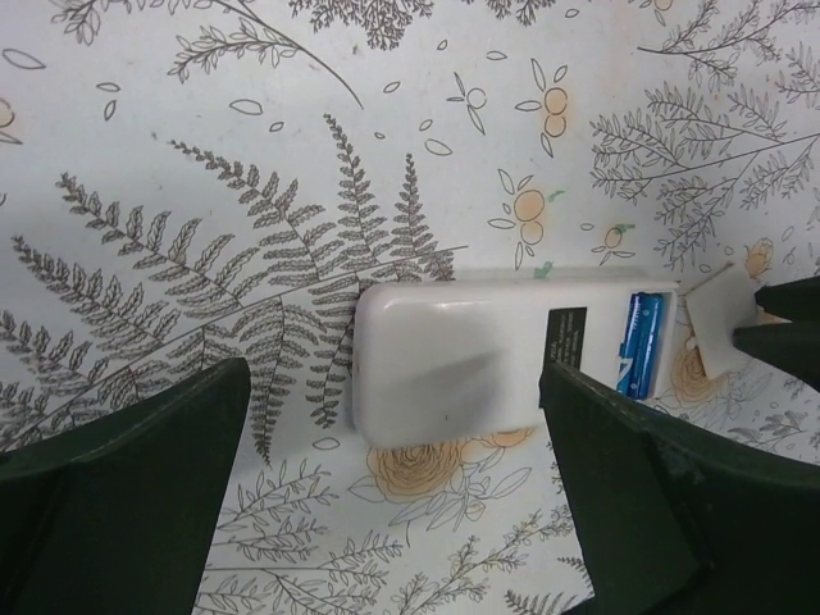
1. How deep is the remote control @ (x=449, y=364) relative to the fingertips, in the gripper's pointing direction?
About 0.9 cm along the axis.
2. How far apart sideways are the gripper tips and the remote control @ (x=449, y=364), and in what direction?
Looks like 1.7 cm right.
